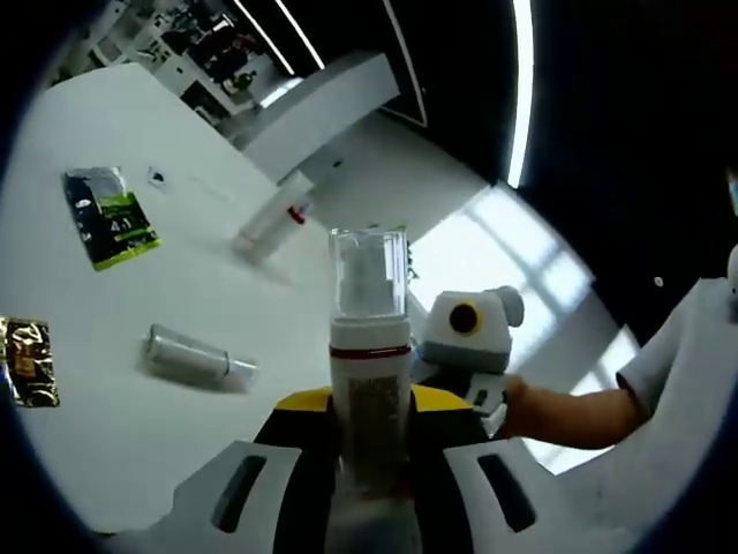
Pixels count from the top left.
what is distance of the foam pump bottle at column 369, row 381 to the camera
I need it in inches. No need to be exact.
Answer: 3 inches
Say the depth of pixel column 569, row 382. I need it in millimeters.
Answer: 1760 millimeters
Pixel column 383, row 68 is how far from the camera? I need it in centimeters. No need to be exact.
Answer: 225 centimeters
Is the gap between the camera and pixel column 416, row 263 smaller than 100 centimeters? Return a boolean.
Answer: false
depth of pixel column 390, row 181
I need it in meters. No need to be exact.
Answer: 2.84 meters
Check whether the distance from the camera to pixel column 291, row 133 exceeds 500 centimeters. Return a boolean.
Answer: false
